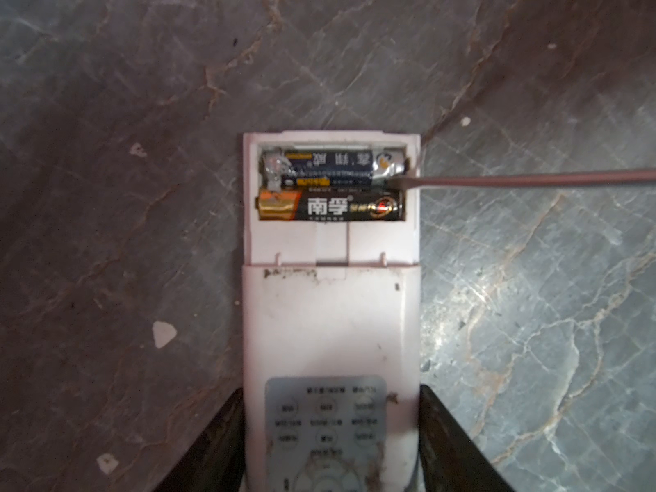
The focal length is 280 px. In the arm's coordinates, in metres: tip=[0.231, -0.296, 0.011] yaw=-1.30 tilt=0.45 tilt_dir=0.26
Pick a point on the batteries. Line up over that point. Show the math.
Batteries: pixel (333, 169)
Going straight down, the gripper lands at: (329, 404)
Offset right in the image ≈ 0.001 m
Offset up in the image ≈ 0.072 m
Image right, in the arm's axes = (cos(yaw), sin(yaw)) = (cos(-1.30), sin(-1.30)) = (0.267, -0.964)
Image up, in the arm's axes = (-sin(yaw), cos(yaw)) = (0.964, 0.267)
Move = offset right × image right + offset up × image up = 0.001 × (0.267, -0.964) + 0.072 × (0.964, 0.267) = (0.070, 0.018) m
Target = tip + move = (0.231, -0.296) + (0.070, 0.018) = (0.301, -0.278) m
Length of the move = √(0.070² + 0.018²) = 0.072 m
Lined up before moving (within 0.02 m)? 0.072 ≥ 0.02, so no
